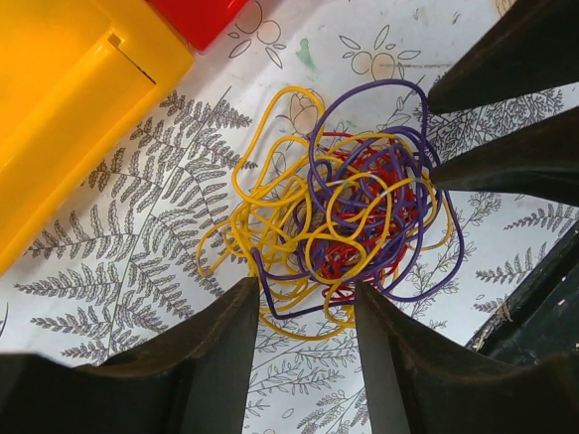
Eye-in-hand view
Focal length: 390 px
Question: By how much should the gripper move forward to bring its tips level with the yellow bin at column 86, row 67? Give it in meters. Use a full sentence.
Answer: The forward distance from the fingertips along the gripper's axis to the yellow bin at column 86, row 67 is 0.030 metres.

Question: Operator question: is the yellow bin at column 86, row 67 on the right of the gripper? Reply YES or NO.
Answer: NO

